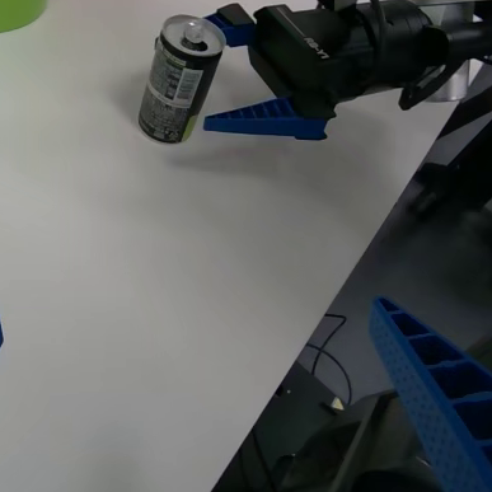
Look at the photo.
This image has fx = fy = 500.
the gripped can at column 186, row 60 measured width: 1.9 inches
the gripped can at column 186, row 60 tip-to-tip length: 4.3 inches
